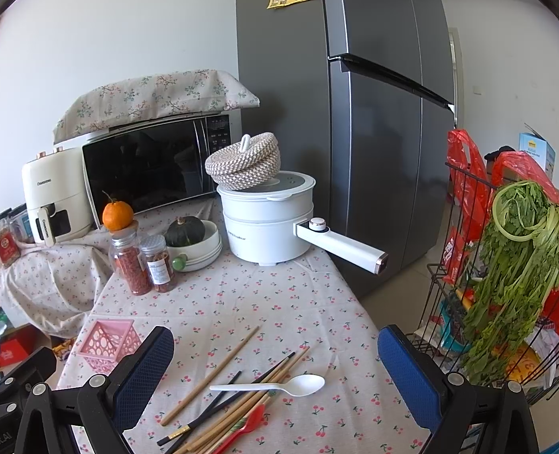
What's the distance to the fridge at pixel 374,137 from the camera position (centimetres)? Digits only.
55.8
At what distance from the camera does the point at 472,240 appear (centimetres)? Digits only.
28.6
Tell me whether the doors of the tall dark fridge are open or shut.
The fridge doors are shut.
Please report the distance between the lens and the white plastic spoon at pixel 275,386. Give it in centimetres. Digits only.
29.9
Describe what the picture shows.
A gripper's black-rimmed wheels frame a table with a patterned cloth holding spoons, sticks, jars, a small pink basket and kitchen appliances, with a dark fridge behind it and a wire rack of greens and red bags on the right.
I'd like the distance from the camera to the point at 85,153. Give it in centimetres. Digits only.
51.9
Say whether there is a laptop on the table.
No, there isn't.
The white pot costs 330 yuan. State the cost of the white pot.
The white pot costs 330 yuan.
